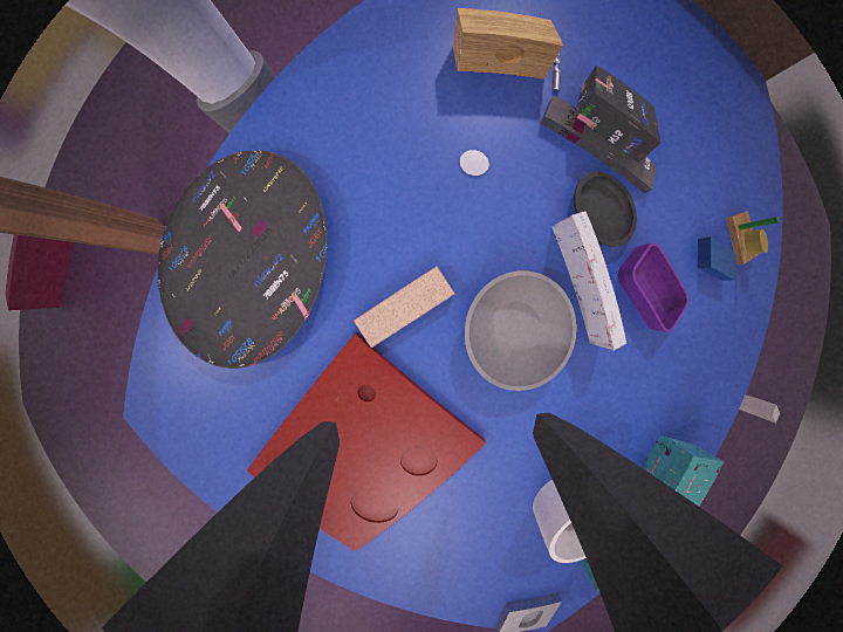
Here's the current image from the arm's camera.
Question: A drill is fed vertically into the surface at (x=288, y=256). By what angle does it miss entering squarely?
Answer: 0°

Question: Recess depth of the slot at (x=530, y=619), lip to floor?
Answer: 0.010 m

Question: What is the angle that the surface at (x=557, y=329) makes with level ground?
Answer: 43°

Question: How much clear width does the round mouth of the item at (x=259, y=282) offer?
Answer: 0.194 m

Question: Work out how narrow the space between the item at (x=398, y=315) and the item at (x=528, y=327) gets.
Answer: 0.016 m

